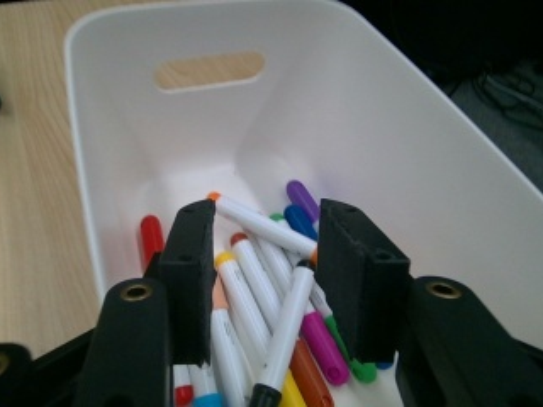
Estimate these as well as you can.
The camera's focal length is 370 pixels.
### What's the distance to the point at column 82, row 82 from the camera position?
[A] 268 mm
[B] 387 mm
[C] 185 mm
[C]

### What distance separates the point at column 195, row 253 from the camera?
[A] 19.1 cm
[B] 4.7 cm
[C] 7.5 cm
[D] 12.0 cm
[C]

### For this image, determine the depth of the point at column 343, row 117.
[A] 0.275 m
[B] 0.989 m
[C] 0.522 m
[A]

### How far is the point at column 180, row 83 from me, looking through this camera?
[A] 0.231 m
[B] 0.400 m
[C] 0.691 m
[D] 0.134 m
[B]

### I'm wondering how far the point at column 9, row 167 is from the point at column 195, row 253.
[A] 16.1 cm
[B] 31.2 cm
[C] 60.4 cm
[B]

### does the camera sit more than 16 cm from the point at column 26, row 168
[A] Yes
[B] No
[A]

